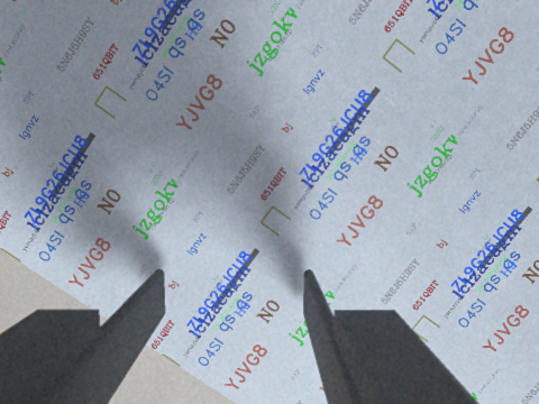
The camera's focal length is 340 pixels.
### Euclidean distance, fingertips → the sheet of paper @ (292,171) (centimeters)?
5.0 cm.

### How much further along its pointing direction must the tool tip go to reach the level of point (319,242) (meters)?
0.008 m.

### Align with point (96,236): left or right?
Left.

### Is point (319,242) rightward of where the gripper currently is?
Yep.

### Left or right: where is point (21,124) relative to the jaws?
Left.

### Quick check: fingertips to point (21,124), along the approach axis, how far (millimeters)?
7 mm.

